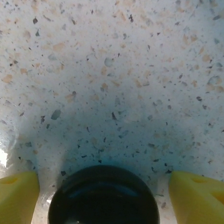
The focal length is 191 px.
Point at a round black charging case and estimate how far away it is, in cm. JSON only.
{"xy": [104, 196], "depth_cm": 7.5}
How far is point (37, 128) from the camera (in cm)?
8.9
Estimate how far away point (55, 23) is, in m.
0.081
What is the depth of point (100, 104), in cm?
8.7
